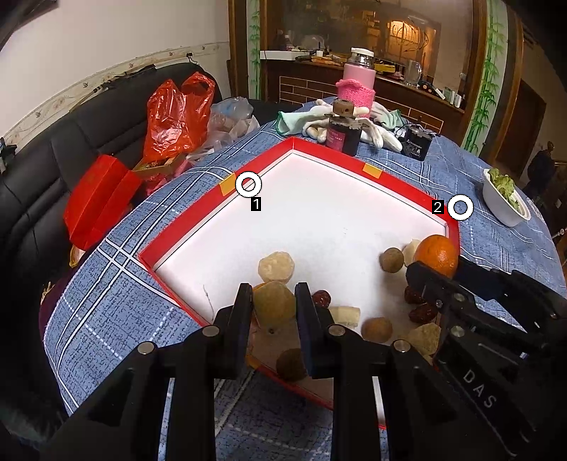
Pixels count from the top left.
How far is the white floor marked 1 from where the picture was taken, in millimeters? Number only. 260
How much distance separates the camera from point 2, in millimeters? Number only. 254
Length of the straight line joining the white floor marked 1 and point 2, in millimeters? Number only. 331
